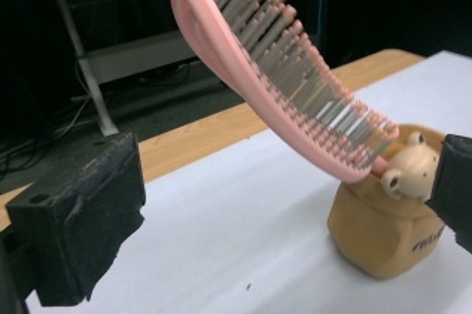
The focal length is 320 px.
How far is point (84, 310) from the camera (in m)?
0.21
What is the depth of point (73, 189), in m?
0.07
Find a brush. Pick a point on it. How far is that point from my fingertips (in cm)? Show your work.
Where the fingertips would meet: pixel (293, 166), depth: about 11.2 cm
Brush: pixel (241, 30), depth: about 10.2 cm
Forward = object depth - fingertip depth = 10.2 - 11.2 = -1.0 cm
Right of the fingertips: about -1.7 cm
Down from the fingertips: about -4.3 cm
Total distance = sqrt(forward^2 + right^2 + down^2) = sqrt((-1.0)^2 + (-1.7)^2 + (-4.3)^2) = 4.7 cm
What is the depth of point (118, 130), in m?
1.59
